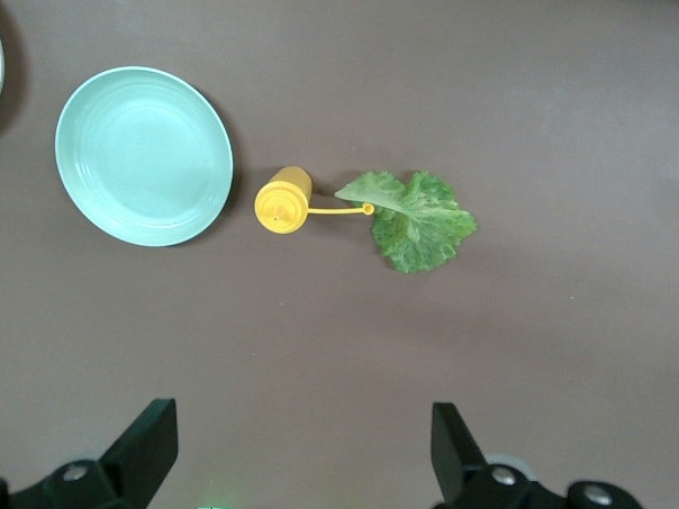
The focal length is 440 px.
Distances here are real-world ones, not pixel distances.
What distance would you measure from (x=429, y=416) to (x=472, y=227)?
28.2cm

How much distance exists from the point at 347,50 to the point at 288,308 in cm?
31.9

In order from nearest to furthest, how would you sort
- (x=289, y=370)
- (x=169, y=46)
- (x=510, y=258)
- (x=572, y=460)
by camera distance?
(x=169, y=46)
(x=510, y=258)
(x=289, y=370)
(x=572, y=460)

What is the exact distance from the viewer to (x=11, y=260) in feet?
1.79

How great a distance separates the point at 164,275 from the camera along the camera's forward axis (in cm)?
55.4

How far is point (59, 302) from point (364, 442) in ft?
1.51

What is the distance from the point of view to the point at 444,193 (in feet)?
1.71

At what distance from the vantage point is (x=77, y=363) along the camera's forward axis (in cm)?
59.0

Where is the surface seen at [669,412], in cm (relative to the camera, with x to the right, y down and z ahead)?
(47.3, 22.7, 62.2)

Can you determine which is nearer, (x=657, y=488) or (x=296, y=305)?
(x=296, y=305)

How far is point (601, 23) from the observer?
0.47 metres

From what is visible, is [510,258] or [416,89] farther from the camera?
[510,258]

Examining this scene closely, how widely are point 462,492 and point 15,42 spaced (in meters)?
0.61

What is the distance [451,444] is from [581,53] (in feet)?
1.69

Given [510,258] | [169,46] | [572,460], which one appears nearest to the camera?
[169,46]

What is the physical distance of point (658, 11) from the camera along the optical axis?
47.0cm

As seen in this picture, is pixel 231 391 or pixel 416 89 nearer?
pixel 416 89

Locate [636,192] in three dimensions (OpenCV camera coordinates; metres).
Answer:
(0.362, -0.075, 0.527)

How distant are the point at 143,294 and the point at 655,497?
2.668 ft

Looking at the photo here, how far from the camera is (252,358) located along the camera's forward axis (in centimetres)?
58.9

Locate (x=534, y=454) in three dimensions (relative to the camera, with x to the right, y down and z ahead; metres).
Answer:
(0.289, 0.296, 0.641)

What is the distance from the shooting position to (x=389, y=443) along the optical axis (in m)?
0.63

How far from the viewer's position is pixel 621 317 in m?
0.58
